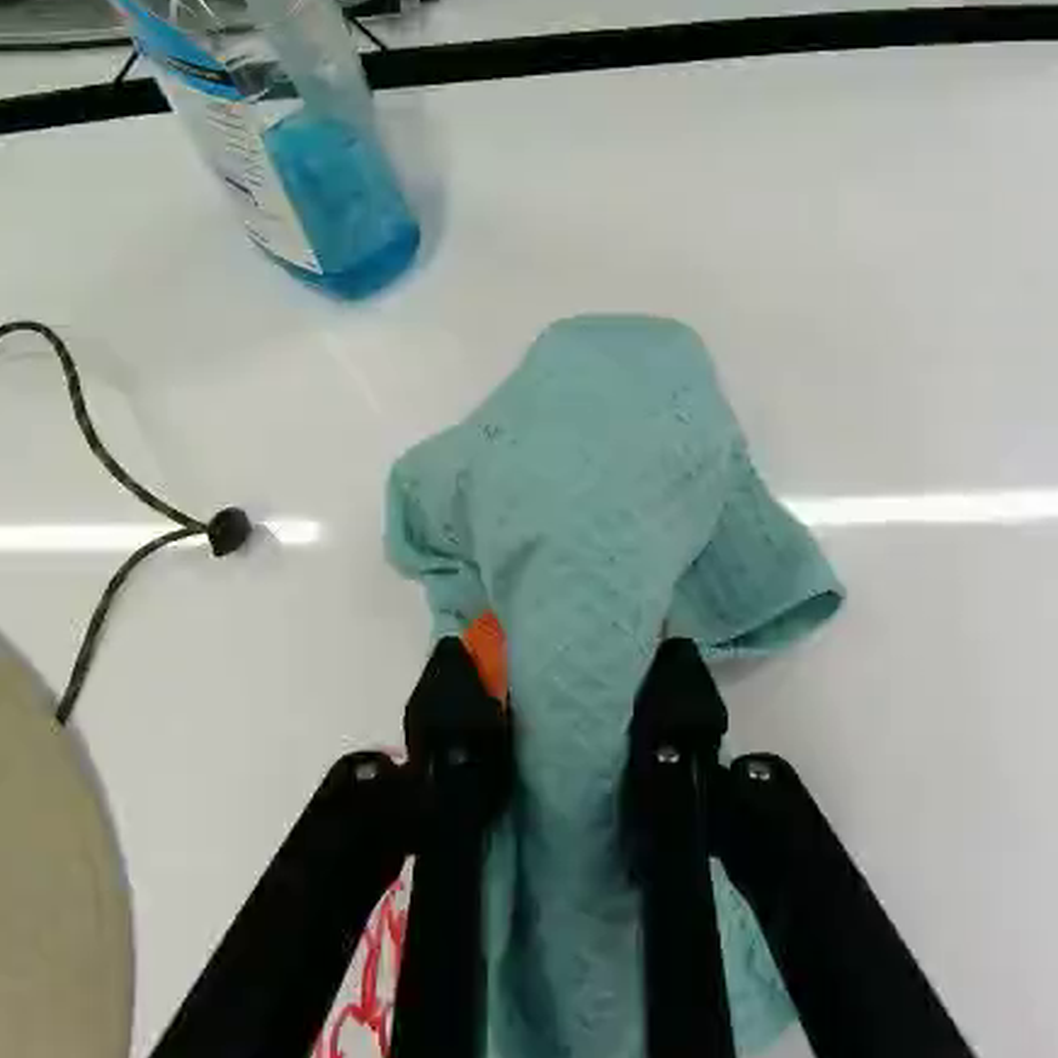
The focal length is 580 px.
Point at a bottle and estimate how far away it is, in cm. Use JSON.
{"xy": [226, 3], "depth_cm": 17.3}
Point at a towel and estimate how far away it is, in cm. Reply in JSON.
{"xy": [598, 508], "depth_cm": 12.4}
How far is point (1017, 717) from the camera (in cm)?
19.3
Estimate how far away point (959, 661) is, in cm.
20.1
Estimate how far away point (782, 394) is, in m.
0.24
